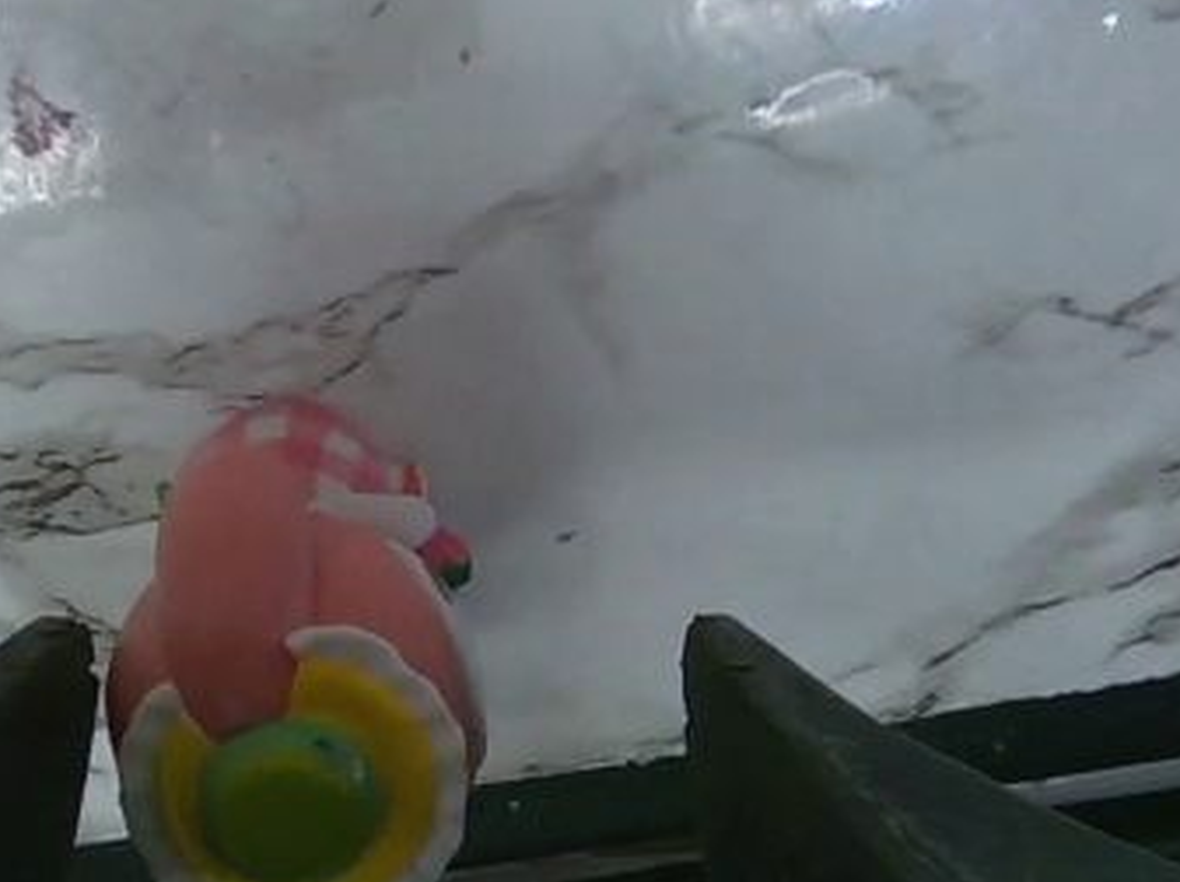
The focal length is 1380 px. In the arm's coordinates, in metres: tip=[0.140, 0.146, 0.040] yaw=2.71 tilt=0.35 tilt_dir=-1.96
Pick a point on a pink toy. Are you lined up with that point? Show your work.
Pink toy: pixel (295, 712)
Spot straight below the gripper: (383, 654)
Gap right in the picture ~ -0.007 m
Gap up in the picture ~ 0.010 m, ignoring height (the point only appears below the landing spot because of the viewpoint)
Picture right, in the arm's axes = (cos(yaw), sin(yaw)) = (cos(2.71), sin(2.71)) = (-0.908, 0.418)
Picture up, in the arm's axes = (-sin(yaw), cos(yaw)) = (-0.418, -0.908)
Move = gap right * picture right + gap up * picture up = -0.007 * (-0.908, 0.418) + 0.010 * (-0.418, -0.908) = (0.002, -0.012) m
Goal = tip + move = (0.140, 0.146) + (0.002, -0.012) = (0.142, 0.134) m
Length of the move = sqrt(0.002**2 + (-0.012)**2) = 0.012 m
Lined up (within 0.02 m)? 0.012 < 0.02, so yes
